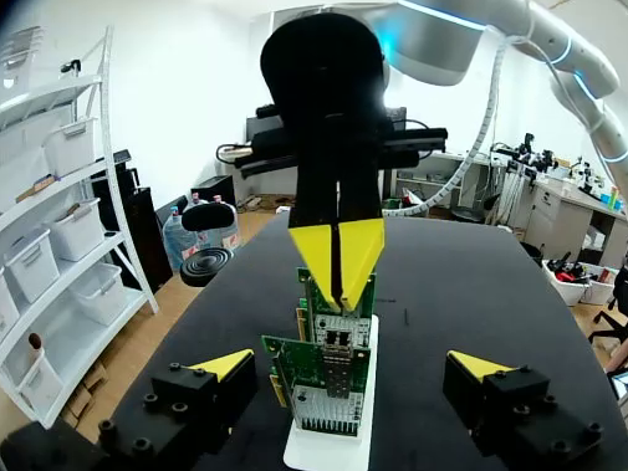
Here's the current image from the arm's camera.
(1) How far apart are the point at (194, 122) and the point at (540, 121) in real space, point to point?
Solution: About 376 cm, straight-line.
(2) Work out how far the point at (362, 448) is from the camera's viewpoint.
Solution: It's about 18 cm away.
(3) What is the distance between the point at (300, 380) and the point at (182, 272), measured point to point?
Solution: Looks like 124 cm.
